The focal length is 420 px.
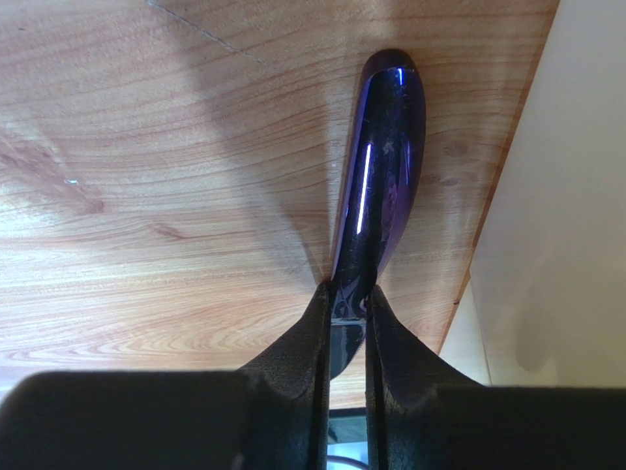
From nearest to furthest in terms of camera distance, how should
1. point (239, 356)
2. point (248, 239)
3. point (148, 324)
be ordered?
point (248, 239) < point (148, 324) < point (239, 356)

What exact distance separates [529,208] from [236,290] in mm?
101

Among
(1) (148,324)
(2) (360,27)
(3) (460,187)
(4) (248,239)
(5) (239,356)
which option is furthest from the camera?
(5) (239,356)

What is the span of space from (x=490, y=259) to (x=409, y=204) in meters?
0.033

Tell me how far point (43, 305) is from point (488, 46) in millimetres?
167

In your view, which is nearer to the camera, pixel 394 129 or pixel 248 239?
pixel 394 129

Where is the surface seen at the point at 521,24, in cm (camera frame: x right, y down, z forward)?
(3.5, -3.5, 6.7)

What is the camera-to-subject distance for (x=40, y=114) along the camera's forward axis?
86 millimetres

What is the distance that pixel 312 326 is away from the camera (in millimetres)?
101

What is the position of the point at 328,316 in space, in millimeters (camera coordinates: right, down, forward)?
(4, 21, 110)

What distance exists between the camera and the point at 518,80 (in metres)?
0.077

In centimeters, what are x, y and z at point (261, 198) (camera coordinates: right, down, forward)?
(-1.2, -0.9, 10.8)

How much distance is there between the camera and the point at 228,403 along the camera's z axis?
0.105 feet

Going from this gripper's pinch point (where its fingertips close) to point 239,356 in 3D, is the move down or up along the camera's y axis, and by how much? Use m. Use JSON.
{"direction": "down", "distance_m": 0.040}

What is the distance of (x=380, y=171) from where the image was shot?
0.292 ft

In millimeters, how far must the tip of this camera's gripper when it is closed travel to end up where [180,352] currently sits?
104

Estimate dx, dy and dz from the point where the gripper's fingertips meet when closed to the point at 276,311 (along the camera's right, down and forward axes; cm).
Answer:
(-2.7, 1.0, 2.0)

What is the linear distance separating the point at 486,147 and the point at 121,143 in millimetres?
79

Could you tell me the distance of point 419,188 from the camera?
10.4cm

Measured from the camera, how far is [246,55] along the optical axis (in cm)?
7.4

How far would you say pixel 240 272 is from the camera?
0.141 meters

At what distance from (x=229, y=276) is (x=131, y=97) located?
0.073 m

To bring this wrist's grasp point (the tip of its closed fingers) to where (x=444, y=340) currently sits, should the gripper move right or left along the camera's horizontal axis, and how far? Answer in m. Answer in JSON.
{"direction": "right", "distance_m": 0.048}

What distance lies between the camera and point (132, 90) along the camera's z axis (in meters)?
0.081

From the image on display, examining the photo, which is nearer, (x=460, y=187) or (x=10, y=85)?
(x=10, y=85)

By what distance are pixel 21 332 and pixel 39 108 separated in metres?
0.135

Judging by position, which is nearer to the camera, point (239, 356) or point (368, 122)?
point (368, 122)
